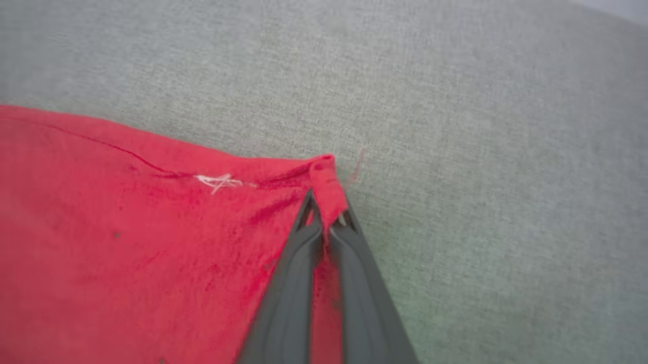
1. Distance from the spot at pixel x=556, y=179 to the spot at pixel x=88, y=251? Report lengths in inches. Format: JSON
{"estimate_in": 9.6}
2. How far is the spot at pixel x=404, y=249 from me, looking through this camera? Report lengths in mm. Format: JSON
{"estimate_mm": 120}
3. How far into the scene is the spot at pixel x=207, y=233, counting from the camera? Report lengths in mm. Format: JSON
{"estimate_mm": 117}
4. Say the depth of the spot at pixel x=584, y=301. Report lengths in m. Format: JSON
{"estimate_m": 0.115}
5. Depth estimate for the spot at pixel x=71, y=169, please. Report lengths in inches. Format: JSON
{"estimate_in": 4.9}
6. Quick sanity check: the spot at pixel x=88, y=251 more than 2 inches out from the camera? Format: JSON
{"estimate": true}
